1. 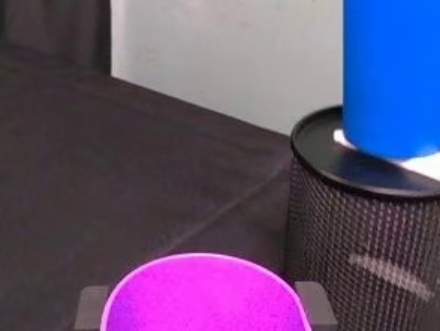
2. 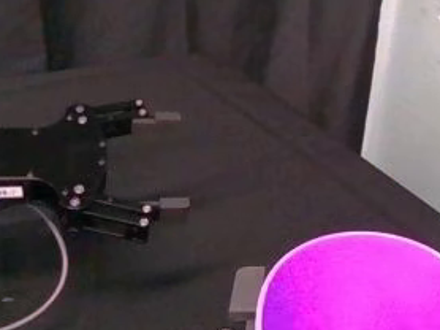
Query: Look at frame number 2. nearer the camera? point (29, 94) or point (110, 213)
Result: Looks like point (110, 213).
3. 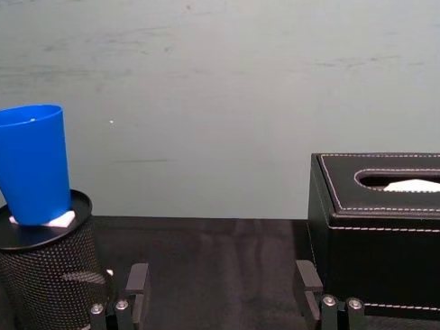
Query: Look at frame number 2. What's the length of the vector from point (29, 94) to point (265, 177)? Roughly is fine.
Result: Close to 0.33 m.
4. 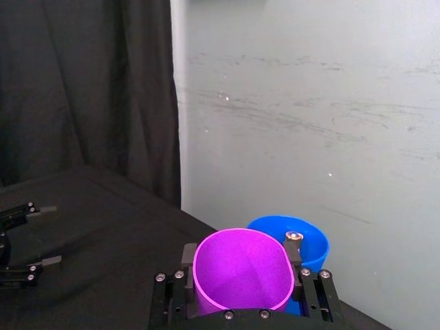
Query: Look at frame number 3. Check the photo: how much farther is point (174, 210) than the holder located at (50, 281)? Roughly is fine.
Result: Around 0.55 m, I think.
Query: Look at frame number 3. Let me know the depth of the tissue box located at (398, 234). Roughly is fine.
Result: 0.27 m.
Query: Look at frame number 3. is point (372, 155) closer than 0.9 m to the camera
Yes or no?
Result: yes
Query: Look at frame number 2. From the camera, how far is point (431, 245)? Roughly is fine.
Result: Somewhere near 0.53 m.
